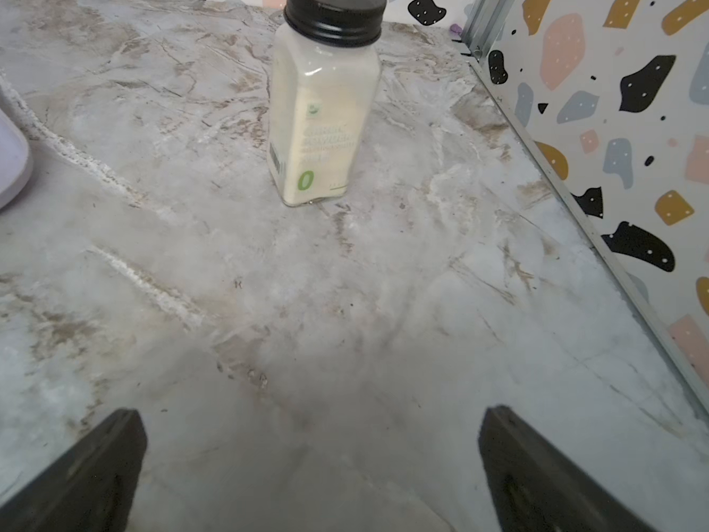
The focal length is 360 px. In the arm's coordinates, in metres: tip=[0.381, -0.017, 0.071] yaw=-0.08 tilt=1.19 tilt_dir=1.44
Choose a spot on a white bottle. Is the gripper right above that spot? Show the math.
White bottle: pixel (327, 67)
Spot straight below the gripper: (295, 467)
Error right in the picture ≈ -0.001 m
Error up in the picture ≈ 0.121 m
Picture right, in the arm's axes = (cos(yaw), sin(yaw)) = (cos(-0.08), sin(-0.08)) = (0.997, -0.080)
Picture up, in the arm's axes = (-sin(yaw), cos(yaw)) = (0.080, 0.997)
Move = error right × picture right + error up × picture up = -0.001 × (0.997, -0.080) + 0.121 × (0.080, 0.997) = (0.009, 0.121) m
Target = tip + move = (0.381, -0.017) + (0.009, 0.121) = (0.390, 0.104) m
Distance to move = √(0.009² + 0.121²) = 0.121 m
Lined up (within 0.02 m)? 0.121 ≥ 0.02, so no
